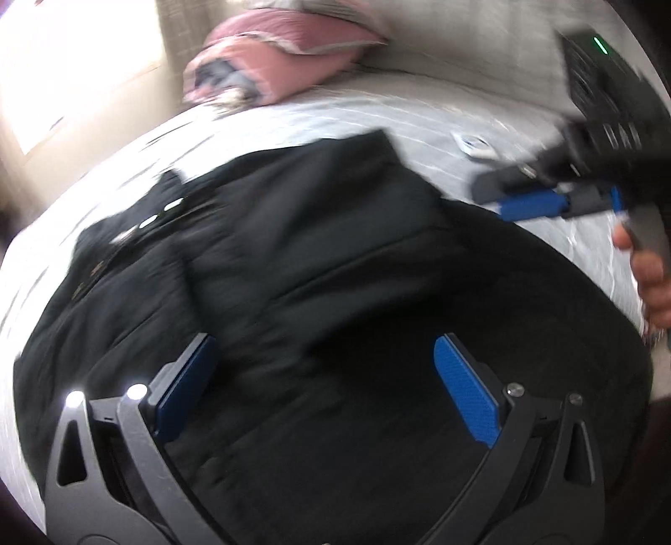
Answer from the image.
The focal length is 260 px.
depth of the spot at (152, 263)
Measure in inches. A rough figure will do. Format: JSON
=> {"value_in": 9}
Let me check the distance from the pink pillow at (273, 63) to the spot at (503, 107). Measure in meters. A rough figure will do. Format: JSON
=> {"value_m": 0.68}
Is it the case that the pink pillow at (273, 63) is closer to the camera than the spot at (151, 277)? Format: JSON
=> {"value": false}
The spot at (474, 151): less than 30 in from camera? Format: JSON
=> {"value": true}
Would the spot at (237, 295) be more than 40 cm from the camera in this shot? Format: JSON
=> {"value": false}
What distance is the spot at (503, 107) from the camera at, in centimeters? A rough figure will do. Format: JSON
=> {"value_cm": 49}
